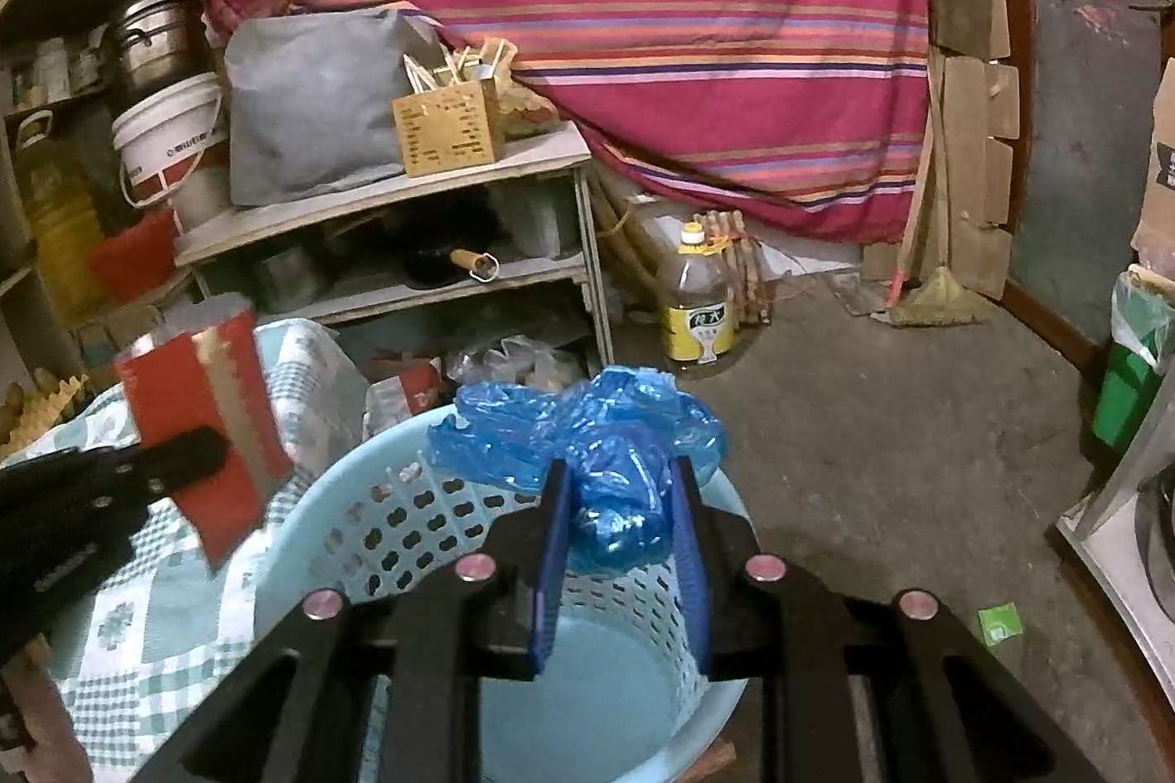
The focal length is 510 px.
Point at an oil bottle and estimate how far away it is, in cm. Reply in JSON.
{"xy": [696, 316], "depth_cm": 104.5}
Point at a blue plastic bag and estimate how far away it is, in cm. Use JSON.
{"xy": [617, 428], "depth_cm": 13.4}
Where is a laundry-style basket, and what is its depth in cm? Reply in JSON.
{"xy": [581, 742], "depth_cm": 29.1}
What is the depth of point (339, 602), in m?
0.062
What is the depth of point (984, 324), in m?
1.159
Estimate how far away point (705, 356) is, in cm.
109.2
